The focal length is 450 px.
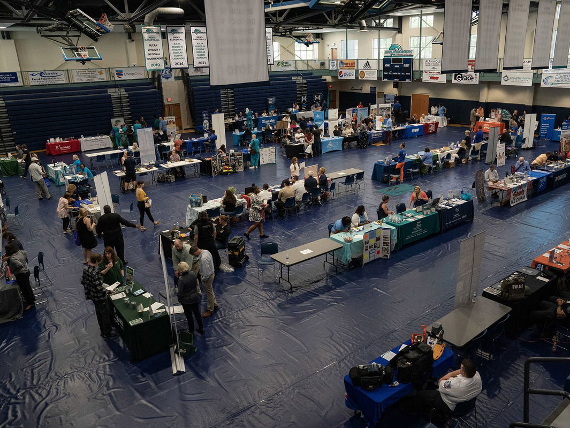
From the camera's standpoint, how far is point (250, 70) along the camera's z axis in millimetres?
7370

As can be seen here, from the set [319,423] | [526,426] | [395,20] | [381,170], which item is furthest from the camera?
[395,20]

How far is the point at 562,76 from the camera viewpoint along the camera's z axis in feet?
73.9

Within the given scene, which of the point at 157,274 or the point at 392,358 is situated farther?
the point at 157,274

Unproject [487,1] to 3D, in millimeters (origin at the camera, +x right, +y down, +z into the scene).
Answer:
(4729, -4953, 10399)

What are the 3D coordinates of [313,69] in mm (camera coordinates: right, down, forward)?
(2340, -11627, 36101)

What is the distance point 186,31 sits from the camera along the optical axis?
28950 mm

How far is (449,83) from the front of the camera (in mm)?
30062

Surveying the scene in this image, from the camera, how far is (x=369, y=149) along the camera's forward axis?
2319cm

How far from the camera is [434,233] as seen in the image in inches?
474

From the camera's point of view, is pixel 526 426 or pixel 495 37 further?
pixel 495 37

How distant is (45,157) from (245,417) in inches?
862

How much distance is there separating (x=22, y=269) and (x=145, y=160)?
11264 mm

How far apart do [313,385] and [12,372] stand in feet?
15.8

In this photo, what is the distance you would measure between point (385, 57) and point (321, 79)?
34.5 ft

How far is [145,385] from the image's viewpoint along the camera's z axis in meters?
6.81

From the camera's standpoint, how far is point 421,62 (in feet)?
95.7

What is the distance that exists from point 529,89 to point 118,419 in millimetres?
27644

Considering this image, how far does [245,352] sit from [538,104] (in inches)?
1011

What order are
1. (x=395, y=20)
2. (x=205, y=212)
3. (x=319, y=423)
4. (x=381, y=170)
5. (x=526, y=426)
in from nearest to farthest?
(x=526, y=426), (x=319, y=423), (x=205, y=212), (x=381, y=170), (x=395, y=20)

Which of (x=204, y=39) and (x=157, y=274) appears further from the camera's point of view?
(x=204, y=39)

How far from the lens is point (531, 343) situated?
752cm

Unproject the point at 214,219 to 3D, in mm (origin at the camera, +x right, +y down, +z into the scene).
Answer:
(-1846, 141, 11811)
